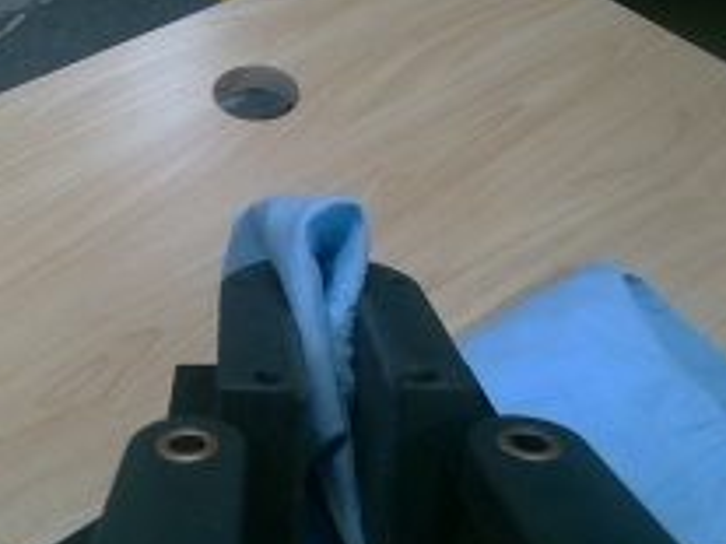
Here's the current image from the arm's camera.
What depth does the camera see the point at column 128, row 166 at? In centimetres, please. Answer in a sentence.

The depth of the point at column 128, row 166 is 38.1 cm.

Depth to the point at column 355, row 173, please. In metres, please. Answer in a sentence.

The z-distance from the camera to the point at column 355, row 173 is 0.401 m.

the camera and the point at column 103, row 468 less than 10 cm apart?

no

